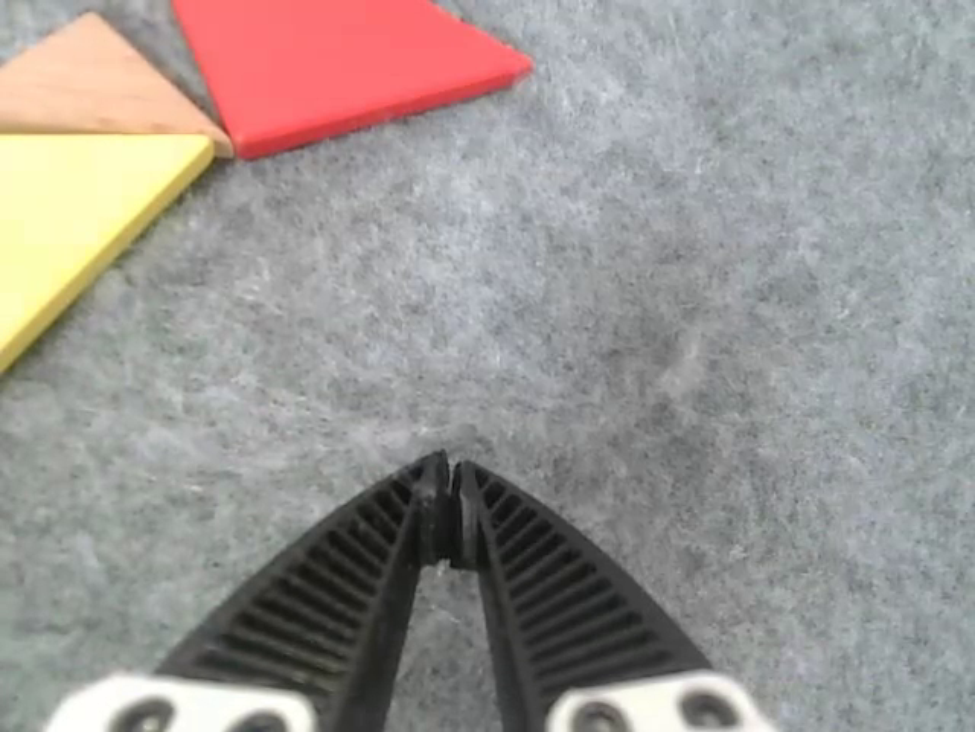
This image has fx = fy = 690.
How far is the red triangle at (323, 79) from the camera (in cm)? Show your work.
Real size ~ 6.6 cm
Edge pixels: (204, 79), (515, 79)
Apparent size = 515 - 204 = 311 px
Distance from the camera = focal length * real size / apparent size = 690 * 6.6 / 311 = 14.6 cm
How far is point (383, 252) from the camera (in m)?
0.149
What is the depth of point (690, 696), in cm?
7.6
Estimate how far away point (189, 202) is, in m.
0.137
